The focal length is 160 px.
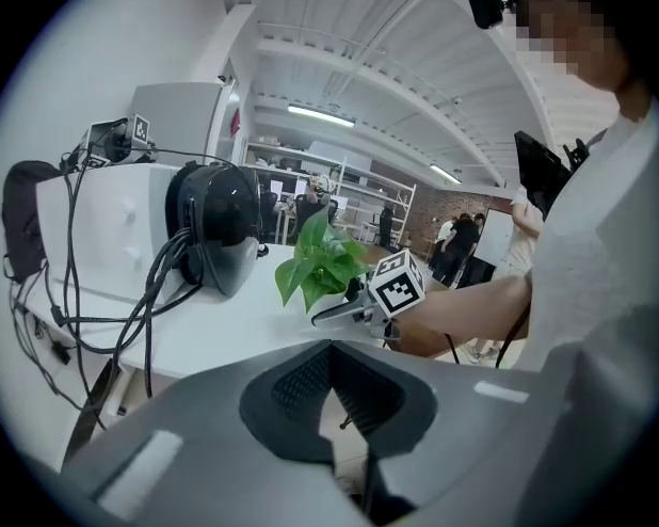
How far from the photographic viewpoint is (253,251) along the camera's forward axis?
0.369 meters

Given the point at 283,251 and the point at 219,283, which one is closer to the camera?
the point at 219,283

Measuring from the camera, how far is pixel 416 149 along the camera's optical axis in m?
3.253

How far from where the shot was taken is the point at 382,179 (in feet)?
11.372

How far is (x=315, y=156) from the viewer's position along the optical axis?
275.5 cm

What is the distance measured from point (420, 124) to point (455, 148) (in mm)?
1040

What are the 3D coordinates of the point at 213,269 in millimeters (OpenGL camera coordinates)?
(-200, -10, -246)

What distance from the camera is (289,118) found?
269.2 cm

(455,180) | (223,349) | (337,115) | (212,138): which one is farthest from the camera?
(455,180)

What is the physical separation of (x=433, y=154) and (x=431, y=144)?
51.1 cm

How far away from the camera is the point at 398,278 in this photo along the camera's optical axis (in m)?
0.184

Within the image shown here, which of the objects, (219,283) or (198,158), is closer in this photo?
(219,283)

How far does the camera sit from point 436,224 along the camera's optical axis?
451.8 centimetres

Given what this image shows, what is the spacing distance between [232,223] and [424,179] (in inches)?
214.95

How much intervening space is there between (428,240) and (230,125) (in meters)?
5.625

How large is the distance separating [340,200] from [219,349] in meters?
2.802

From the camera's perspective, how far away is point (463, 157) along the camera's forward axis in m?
2.600

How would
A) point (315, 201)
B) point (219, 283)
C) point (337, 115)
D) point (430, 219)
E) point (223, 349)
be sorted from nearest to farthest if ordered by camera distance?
1. point (223, 349)
2. point (219, 283)
3. point (315, 201)
4. point (337, 115)
5. point (430, 219)

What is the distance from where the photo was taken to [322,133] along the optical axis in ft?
9.830

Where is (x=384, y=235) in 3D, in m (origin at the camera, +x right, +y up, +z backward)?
(0.918, 0.473, -2.606)

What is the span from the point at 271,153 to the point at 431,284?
3632mm

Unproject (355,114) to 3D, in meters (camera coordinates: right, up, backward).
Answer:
(0.515, 2.951, -2.511)
